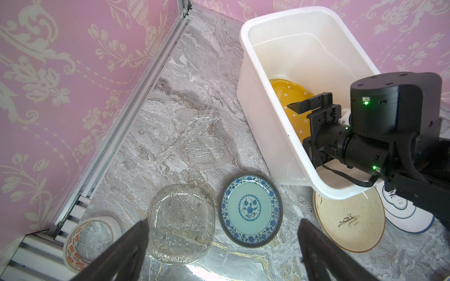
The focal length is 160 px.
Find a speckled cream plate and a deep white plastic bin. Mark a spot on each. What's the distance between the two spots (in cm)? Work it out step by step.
Speckled cream plate: pixel (352, 219), depth ≈ 38.8 cm
Deep white plastic bin: pixel (300, 46), depth ≈ 39.8 cm
Gap in the image plane ≈ 42.3 cm
Depth gap = 39.8 - 38.8 = 1.0 cm
Distance = √(gap in the image plane² + depth gap²) = √(42.3² + 1.0²) = 42.3 cm
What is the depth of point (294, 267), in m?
0.351
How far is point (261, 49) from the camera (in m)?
0.363
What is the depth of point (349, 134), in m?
0.238
